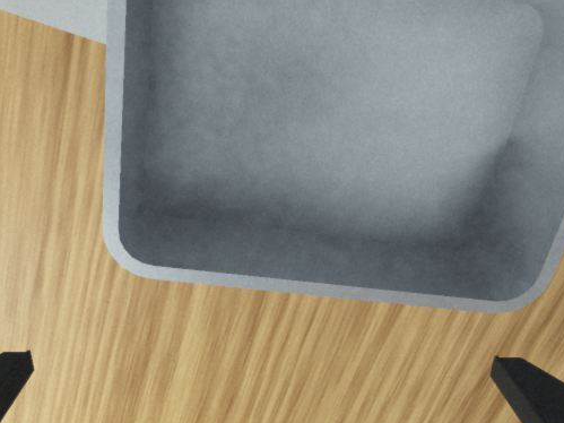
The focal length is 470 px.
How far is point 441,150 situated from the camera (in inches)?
6.47

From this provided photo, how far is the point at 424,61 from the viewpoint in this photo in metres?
0.15

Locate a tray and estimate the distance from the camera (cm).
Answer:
[353,118], 15.7 cm

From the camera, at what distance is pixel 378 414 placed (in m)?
0.21

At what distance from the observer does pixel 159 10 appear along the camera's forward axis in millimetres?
139

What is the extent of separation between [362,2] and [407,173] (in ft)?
0.19

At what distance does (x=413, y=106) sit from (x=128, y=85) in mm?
92

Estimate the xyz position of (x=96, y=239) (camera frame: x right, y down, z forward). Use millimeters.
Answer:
(-69, 10, 169)

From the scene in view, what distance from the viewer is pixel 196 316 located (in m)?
0.18

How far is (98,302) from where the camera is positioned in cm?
17.9

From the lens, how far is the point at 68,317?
180 mm

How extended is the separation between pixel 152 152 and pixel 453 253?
0.11 metres

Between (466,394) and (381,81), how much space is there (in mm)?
145

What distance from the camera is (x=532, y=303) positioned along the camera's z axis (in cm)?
19.8

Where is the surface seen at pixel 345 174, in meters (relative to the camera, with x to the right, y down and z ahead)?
(0.022, -0.013, 0.164)
